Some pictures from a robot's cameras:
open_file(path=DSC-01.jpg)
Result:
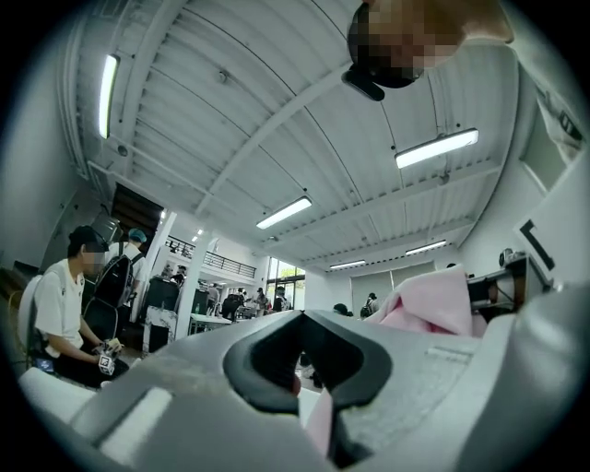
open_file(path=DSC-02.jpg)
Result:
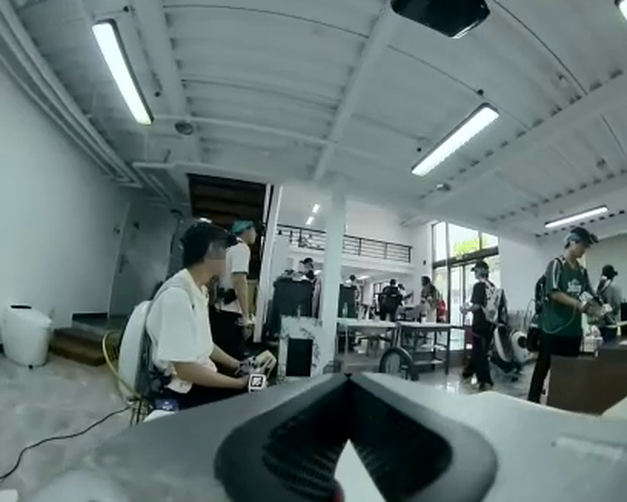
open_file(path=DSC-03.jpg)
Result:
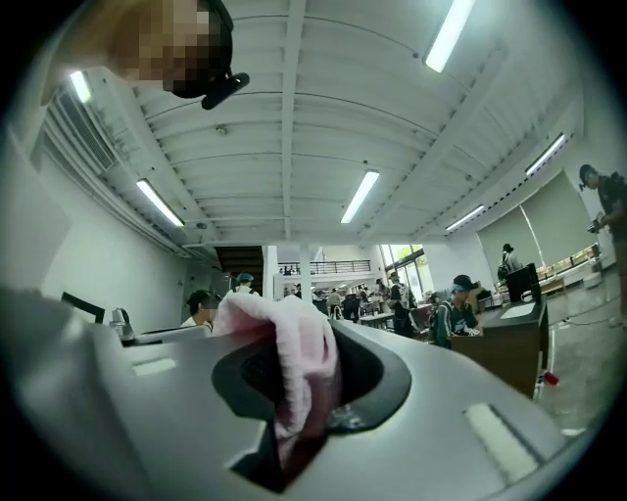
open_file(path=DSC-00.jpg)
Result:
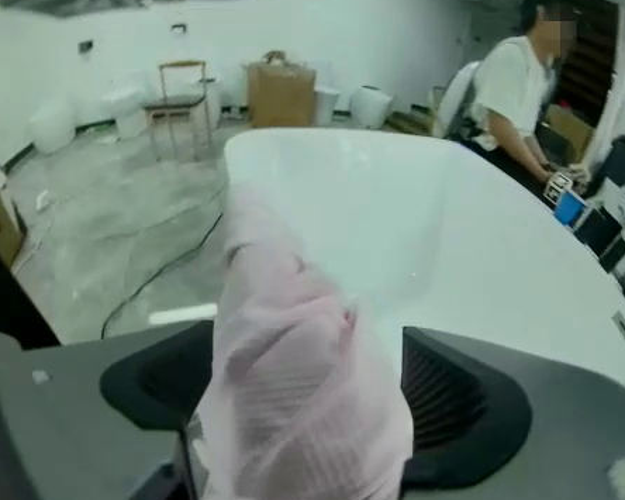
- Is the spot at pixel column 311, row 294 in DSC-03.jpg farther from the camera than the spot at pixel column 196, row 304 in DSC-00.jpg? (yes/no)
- Yes.
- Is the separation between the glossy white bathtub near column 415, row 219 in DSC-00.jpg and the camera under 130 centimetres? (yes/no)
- Yes.
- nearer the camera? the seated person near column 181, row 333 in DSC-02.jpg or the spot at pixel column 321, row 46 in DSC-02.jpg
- The seated person near column 181, row 333 in DSC-02.jpg.
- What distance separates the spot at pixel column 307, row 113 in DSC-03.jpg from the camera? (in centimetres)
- 115 centimetres.
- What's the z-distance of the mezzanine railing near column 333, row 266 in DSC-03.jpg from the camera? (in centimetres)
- 490 centimetres.
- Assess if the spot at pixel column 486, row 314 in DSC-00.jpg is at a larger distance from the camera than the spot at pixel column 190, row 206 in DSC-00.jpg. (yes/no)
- No.
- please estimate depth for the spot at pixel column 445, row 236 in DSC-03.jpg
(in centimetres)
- 393 centimetres.
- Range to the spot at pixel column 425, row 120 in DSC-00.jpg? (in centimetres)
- 263 centimetres.
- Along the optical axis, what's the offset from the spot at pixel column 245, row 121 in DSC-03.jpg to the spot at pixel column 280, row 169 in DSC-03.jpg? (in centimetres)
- 65 centimetres.
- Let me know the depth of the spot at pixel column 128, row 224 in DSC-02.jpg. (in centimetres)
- 349 centimetres.
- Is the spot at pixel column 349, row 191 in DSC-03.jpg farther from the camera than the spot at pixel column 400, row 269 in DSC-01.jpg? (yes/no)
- No.
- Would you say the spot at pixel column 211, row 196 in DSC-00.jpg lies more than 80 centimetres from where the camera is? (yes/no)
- Yes.
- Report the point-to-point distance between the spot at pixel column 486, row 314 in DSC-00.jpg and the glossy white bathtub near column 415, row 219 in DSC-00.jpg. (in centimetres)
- 35 centimetres.
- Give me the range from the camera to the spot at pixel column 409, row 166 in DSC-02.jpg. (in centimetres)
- 275 centimetres.
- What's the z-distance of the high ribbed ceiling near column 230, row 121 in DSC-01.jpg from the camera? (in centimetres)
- 117 centimetres.
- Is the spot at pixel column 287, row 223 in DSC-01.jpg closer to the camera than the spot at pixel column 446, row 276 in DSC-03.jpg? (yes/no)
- Yes.
